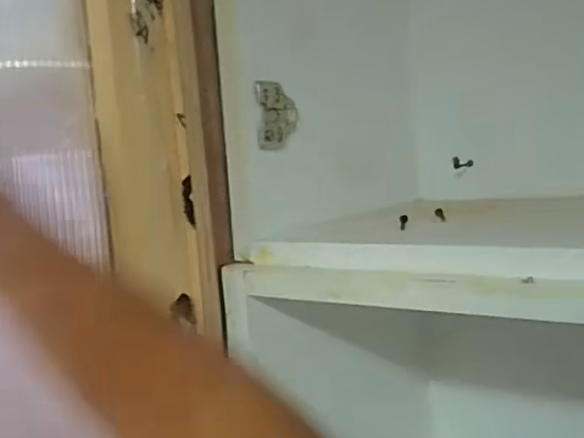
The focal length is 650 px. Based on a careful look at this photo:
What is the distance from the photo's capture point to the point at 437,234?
56.0cm

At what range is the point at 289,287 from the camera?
1.589 feet

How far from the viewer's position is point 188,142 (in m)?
0.478

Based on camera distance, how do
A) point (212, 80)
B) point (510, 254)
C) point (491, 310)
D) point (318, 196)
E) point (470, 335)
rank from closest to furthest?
point (491, 310)
point (510, 254)
point (212, 80)
point (318, 196)
point (470, 335)

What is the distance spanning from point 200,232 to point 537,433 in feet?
1.519

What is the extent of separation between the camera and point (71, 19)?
431mm

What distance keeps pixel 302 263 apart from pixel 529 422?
15.40 inches

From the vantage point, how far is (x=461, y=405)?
78.1 centimetres

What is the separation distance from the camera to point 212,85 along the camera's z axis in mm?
513

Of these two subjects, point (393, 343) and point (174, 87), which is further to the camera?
point (393, 343)

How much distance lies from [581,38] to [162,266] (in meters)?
0.365

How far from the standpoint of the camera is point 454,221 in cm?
54.9

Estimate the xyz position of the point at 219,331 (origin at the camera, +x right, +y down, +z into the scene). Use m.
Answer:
(-0.056, 0.087, 0.504)

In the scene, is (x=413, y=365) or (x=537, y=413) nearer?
(x=537, y=413)

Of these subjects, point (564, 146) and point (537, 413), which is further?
point (537, 413)

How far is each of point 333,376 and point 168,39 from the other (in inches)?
15.39

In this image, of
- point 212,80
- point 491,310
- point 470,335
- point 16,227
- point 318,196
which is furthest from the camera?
point 470,335

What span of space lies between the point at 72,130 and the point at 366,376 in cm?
41.5

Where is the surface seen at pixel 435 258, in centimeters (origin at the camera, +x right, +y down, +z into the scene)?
(10.1, 2.8, 46.2)

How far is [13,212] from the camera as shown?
26.6 cm

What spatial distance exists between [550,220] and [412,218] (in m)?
0.127

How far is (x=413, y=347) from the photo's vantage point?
78.6cm

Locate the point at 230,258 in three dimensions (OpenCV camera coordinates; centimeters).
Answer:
(-5.0, 3.2, 52.8)
